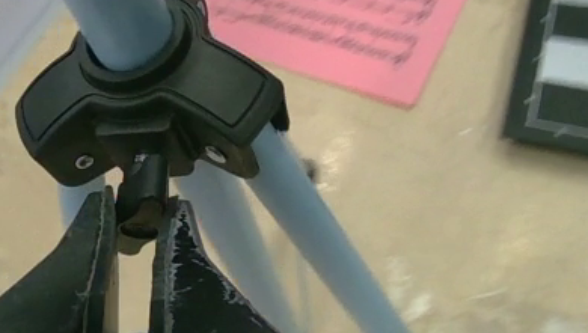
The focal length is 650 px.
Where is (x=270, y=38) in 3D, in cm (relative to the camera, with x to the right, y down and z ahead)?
(-2.1, -10.7, 53.7)

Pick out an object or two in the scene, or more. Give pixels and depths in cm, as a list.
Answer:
- hub collar (153, 98): 13.6 cm
- small black knob (140, 196): 13.3 cm

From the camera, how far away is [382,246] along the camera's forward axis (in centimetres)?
44.3

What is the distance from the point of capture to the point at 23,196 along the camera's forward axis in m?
0.49

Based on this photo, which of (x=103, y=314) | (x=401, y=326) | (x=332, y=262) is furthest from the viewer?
(x=401, y=326)

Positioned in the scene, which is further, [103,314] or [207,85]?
[207,85]

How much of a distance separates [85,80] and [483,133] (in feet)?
1.23

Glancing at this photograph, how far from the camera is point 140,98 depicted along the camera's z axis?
0.14 m

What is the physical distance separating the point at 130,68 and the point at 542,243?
0.35m

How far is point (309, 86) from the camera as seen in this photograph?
0.51 meters

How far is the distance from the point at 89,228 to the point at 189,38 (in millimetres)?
49

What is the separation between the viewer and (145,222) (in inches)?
5.31

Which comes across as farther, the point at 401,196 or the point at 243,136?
the point at 401,196

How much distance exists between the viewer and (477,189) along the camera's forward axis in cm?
45.5

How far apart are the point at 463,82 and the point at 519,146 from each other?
0.06m

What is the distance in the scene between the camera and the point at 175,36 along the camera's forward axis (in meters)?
0.14

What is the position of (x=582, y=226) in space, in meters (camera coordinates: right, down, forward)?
(0.171, 0.035, 0.435)

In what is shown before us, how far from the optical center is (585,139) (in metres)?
0.44
